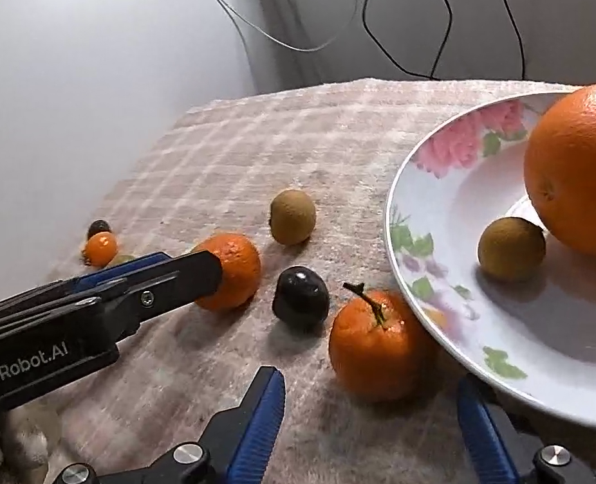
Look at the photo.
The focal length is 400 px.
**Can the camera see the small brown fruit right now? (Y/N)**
Y.

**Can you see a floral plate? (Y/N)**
Y.

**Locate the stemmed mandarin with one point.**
(381, 344)

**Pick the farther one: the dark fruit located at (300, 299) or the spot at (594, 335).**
The dark fruit located at (300, 299).

